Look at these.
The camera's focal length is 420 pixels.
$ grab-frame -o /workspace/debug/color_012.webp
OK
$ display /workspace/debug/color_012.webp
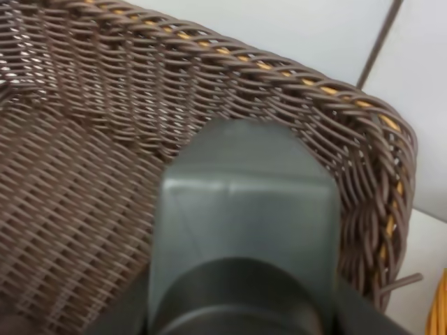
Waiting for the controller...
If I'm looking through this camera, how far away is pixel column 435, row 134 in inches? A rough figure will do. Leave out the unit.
11
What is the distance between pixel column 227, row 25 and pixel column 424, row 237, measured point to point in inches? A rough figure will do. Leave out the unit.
8
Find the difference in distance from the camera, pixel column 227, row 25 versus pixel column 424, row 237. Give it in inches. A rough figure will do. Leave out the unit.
2
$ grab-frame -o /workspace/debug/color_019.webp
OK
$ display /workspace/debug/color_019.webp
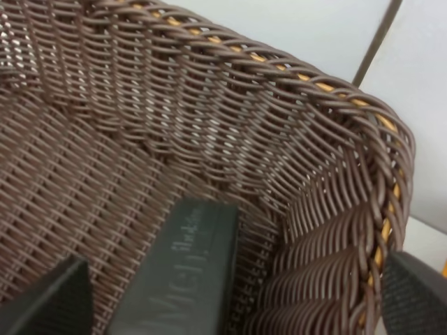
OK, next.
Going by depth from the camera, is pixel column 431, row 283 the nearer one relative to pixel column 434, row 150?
Yes
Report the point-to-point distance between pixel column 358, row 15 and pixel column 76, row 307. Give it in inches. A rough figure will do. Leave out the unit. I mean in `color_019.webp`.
10
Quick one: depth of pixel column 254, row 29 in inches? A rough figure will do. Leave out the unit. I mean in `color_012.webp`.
13
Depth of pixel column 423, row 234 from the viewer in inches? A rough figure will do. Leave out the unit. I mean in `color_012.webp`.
11
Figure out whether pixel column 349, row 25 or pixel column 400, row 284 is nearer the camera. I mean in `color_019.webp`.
pixel column 400, row 284
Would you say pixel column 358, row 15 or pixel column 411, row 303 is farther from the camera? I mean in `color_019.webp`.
pixel column 358, row 15
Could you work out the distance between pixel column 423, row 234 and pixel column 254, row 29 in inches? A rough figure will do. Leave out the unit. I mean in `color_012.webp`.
7
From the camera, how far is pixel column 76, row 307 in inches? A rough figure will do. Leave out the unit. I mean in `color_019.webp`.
4
